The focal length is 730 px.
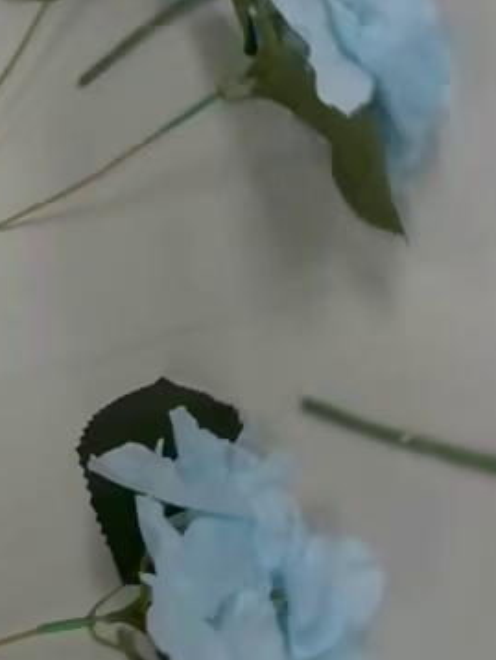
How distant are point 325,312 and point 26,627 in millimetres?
219

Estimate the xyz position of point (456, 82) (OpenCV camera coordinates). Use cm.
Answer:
(11.1, -13.3, 38.9)

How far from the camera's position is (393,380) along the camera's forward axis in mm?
353

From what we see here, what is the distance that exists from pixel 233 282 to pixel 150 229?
0.064 m

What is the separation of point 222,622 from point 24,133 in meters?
0.347

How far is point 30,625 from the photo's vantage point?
0.368m

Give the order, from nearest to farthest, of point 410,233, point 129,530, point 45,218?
point 129,530
point 410,233
point 45,218

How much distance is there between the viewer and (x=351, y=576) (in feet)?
0.974

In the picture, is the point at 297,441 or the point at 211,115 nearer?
the point at 297,441

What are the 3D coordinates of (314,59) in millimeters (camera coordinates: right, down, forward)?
(27, -112, 294)

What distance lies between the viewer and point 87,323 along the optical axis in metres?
0.411

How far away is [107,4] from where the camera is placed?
0.482 m

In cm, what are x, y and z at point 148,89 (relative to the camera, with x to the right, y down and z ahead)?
(-6.3, -15.4, 44.9)

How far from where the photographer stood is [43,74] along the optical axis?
0.480m

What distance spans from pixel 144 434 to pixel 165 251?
0.387 feet

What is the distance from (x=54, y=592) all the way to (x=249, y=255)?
20.1cm

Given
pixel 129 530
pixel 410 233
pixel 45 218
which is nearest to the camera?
pixel 129 530

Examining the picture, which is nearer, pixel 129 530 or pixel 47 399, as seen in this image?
pixel 129 530

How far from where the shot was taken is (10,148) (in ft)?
1.537

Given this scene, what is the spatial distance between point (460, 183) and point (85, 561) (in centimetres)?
26.8

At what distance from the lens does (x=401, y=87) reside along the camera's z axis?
0.314 m

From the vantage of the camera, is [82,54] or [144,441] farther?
[82,54]

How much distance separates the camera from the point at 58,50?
0.482m
